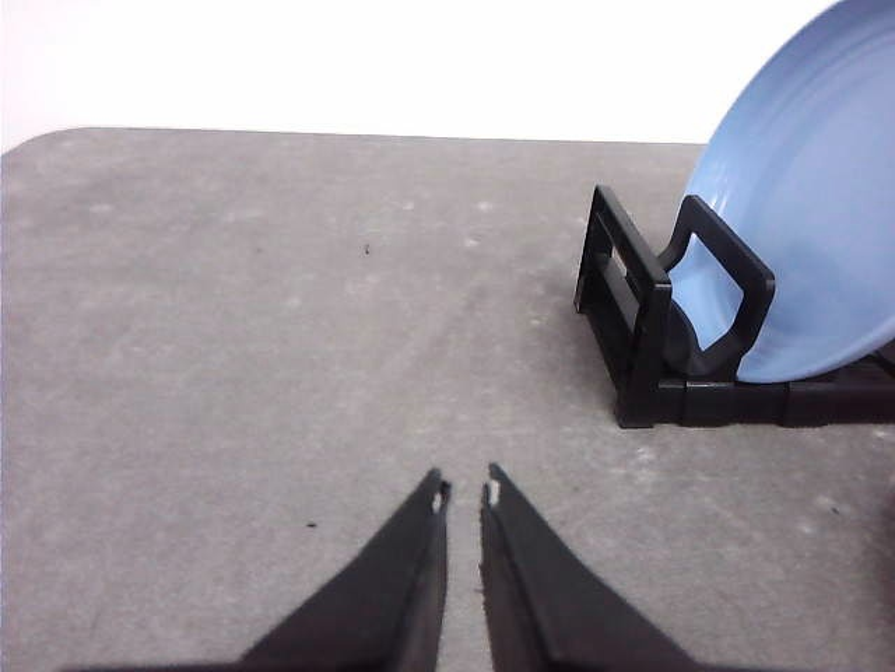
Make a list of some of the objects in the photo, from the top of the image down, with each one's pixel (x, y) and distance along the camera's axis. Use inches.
- light blue plate: [802, 165]; 14.0 in
- black dish rack: [657, 370]; 11.7 in

